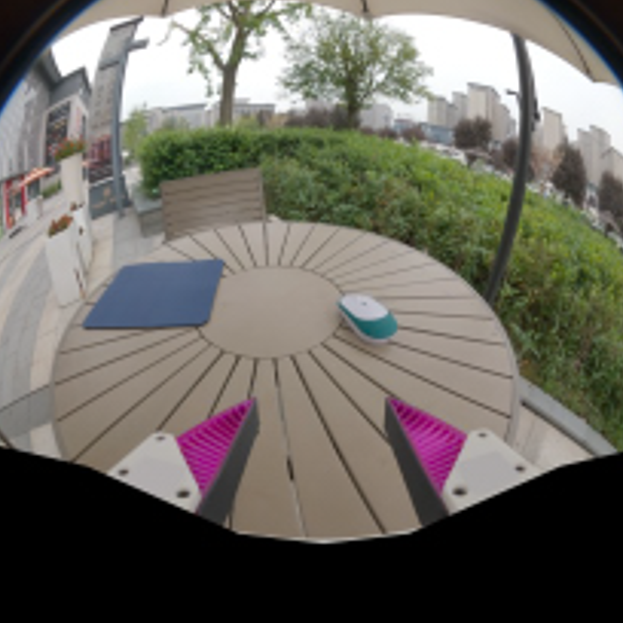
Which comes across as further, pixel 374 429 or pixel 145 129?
pixel 145 129

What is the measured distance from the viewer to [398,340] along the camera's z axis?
0.351 meters

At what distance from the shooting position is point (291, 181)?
2375 mm

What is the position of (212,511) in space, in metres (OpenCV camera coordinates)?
(-0.034, 0.068, 0.066)

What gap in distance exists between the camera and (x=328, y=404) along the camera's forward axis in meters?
0.270

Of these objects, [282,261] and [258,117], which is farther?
[258,117]

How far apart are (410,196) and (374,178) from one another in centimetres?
38.1

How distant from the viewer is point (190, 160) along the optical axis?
2.628 meters

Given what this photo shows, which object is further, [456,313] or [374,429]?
[456,313]

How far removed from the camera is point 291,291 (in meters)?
0.439

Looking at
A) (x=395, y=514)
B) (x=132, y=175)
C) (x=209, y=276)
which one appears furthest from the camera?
(x=132, y=175)

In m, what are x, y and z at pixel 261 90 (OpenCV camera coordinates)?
(-1.081, -4.390, 3.867)

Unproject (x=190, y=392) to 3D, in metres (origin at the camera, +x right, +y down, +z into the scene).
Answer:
(-0.137, 0.092, 0.270)

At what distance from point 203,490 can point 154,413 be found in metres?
0.219

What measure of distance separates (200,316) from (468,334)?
40.7cm

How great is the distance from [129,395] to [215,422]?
0.218 metres

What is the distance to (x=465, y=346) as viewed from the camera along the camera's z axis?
1.115 feet

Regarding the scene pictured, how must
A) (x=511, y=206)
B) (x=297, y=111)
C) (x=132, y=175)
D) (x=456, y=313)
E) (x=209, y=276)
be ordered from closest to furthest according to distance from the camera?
(x=456, y=313) < (x=209, y=276) < (x=511, y=206) < (x=132, y=175) < (x=297, y=111)

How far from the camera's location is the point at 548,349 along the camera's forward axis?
3.491 feet

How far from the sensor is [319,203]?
2.361 m

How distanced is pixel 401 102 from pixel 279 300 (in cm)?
629.0

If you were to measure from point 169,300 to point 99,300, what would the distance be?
0.171 metres

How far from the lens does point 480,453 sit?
0.252 ft
